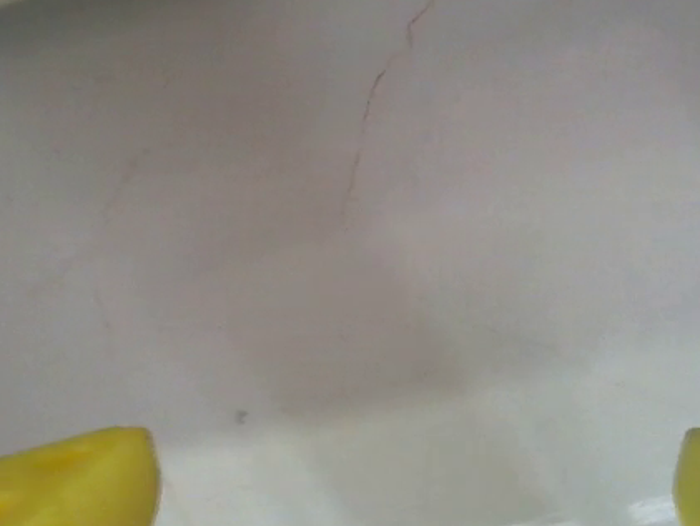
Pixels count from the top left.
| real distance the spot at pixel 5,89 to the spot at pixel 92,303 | 0.11 m |
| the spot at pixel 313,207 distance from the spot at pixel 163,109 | 0.08 m |
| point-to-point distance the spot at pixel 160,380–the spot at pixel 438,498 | 0.13 m |
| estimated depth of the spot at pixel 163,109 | 0.30 m |
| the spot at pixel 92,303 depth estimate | 0.31 m |
